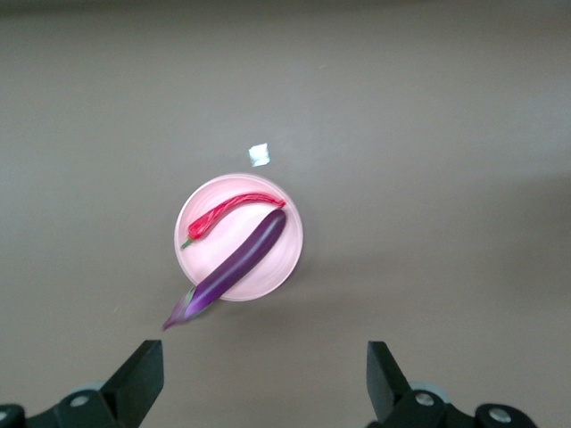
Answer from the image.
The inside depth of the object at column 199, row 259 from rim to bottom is 2 centimetres.
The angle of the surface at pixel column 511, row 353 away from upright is 90°.
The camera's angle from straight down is 2°.
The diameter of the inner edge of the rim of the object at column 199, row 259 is 19 centimetres.
